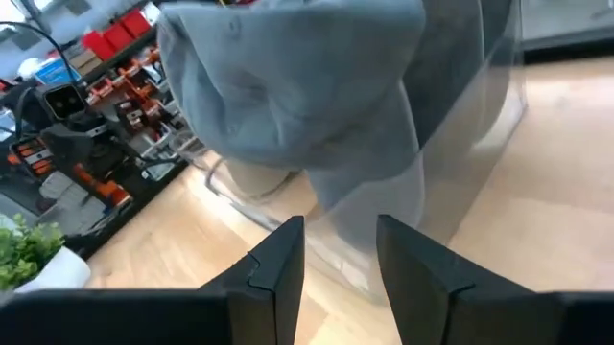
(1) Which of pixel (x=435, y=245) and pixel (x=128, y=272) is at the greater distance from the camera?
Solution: Pixel (x=128, y=272)
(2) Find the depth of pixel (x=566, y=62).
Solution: 282 millimeters
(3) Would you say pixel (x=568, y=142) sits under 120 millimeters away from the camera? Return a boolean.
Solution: False
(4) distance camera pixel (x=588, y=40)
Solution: 267 millimeters
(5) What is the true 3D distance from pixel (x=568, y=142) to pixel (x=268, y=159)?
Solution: 218 millimeters
